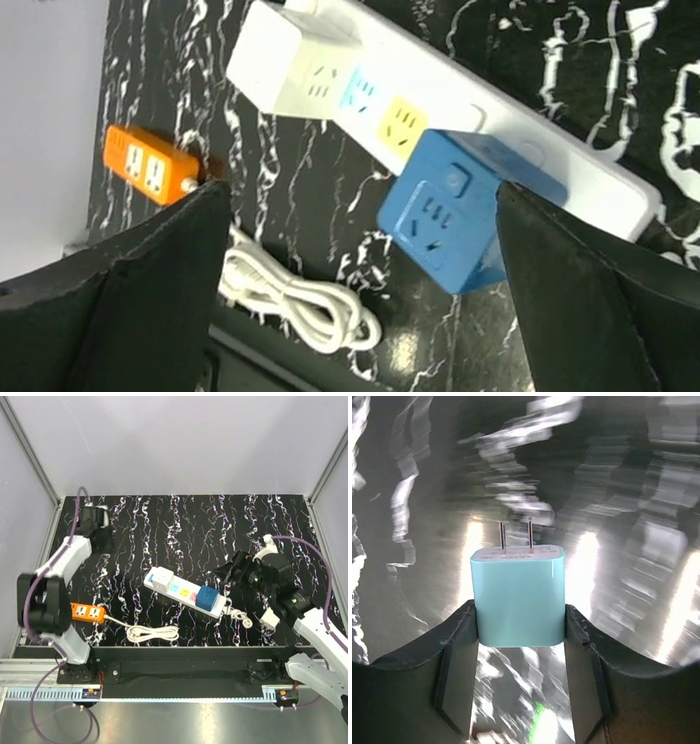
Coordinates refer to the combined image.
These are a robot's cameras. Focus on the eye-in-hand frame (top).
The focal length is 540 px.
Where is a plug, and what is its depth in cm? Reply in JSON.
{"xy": [452, 213], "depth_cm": 24.8}
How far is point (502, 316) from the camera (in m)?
0.32
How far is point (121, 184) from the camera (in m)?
0.67
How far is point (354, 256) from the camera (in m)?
0.41
